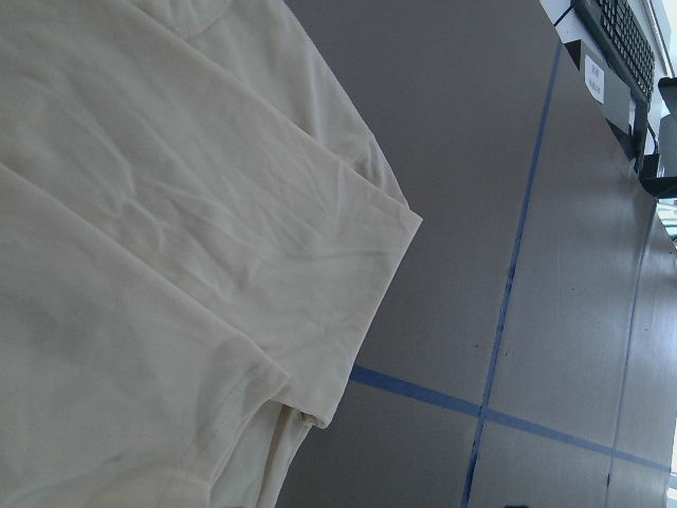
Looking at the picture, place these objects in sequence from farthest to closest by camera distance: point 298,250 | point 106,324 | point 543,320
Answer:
1. point 543,320
2. point 298,250
3. point 106,324

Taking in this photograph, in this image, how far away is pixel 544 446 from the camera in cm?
52.4

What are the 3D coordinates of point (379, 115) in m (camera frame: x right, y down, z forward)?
(0.026, -0.092, 0.323)

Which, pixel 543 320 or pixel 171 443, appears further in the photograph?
pixel 543 320

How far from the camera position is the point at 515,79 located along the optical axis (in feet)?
1.493

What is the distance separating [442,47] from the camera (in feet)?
1.218

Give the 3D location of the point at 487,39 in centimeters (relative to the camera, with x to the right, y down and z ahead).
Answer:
(12.6, -18.4, 41.8)

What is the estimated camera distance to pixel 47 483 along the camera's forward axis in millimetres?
187

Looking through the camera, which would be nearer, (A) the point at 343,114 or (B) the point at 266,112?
(B) the point at 266,112

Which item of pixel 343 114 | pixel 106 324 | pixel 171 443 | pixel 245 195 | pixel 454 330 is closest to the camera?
pixel 106 324

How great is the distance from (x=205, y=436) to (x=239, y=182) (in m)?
0.124

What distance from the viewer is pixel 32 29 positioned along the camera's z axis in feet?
0.593

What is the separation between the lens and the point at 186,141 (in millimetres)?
225

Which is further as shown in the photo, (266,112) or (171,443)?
(266,112)

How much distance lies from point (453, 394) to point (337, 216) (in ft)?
0.629

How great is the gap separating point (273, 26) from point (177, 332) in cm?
16.4

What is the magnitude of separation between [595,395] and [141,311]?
614 mm

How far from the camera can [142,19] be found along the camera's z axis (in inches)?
8.28

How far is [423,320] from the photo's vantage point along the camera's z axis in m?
0.363

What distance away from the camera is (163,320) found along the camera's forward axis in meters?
0.215

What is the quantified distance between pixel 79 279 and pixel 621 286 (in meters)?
0.717

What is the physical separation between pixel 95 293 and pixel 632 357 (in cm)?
78.8

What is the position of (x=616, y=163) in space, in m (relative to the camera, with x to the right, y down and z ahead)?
(0.376, -0.127, 0.666)
